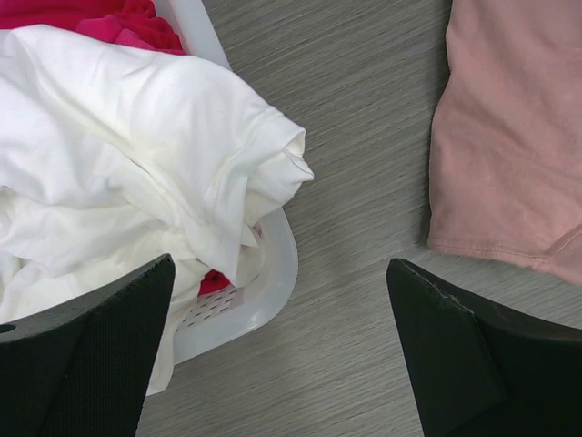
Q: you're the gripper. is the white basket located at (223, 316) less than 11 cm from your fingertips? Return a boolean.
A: True
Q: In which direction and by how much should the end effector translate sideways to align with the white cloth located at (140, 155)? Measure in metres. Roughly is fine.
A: Left: 0.08 m.
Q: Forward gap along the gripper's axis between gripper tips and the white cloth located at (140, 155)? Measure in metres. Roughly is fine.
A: 0.06 m.
